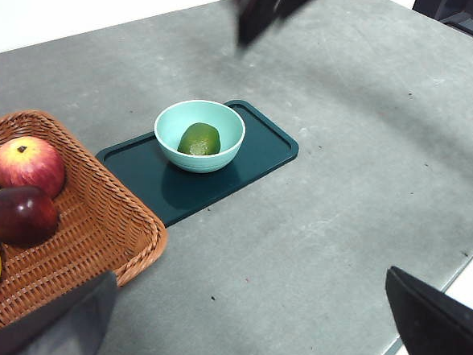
**Question:** Would the basket near (95, 231) mostly fit inside a crop of the image's right half?
**Answer:** no

**Question:** If the photo were rotated 360 degrees, which side would the basket near (95, 231) end up on, right or left?
**Answer:** left

**Question:** If I rotate the picture 270 degrees clockwise, is the gripper above or below the avocado?
**Answer:** above

